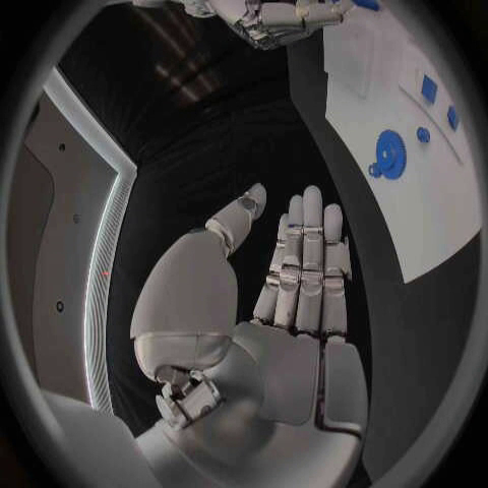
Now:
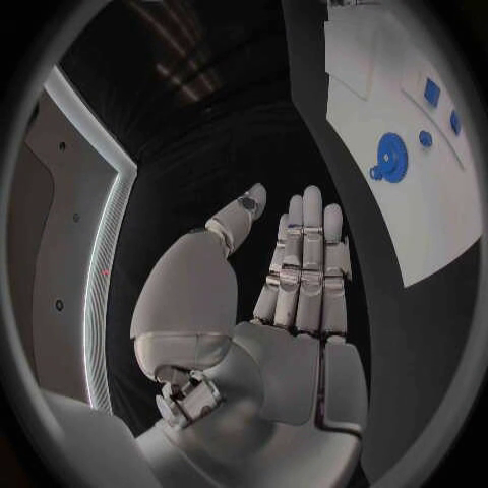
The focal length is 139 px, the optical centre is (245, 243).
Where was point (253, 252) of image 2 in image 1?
[253, 252]
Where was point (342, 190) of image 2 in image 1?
[341, 189]
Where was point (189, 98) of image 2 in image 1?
[189, 98]
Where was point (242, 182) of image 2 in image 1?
[242, 182]
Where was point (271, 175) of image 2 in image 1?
[271, 175]
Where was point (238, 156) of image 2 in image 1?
[238, 156]
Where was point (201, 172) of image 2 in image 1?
[201, 172]
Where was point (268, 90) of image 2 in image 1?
[268, 91]
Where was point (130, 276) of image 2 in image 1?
[130, 276]
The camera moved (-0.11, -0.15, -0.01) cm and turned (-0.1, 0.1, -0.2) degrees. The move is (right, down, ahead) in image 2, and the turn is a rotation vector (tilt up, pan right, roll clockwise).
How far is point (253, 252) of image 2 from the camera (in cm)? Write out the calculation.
Same point in image 1: (253, 252)
Lens distortion: small
Corrected for the turn = (253, 252) rotated by (0.1, -0.1, 0.2) degrees = (253, 252)
Shift in x = 253 - 253 = 0 px, too small to triangulate
Estimated depth: about 64.8 cm
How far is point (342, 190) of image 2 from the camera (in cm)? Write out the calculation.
Same point in image 1: (341, 189)
Lens distortion: too large to triangulate
Estimated depth: about 34.2 cm
